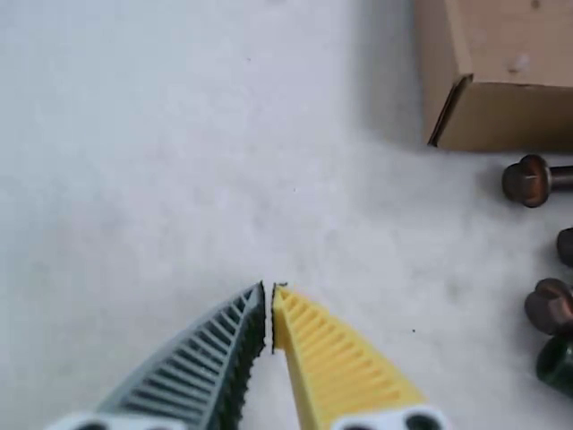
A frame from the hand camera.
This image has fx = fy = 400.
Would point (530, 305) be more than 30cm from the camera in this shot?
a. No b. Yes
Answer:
a
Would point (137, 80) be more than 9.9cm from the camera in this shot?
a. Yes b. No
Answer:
a
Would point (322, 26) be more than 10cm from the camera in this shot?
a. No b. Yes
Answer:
b
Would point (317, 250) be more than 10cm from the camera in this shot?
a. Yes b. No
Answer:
a
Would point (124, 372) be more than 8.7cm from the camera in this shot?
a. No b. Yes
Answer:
b
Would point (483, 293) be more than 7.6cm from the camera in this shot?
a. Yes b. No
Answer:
a
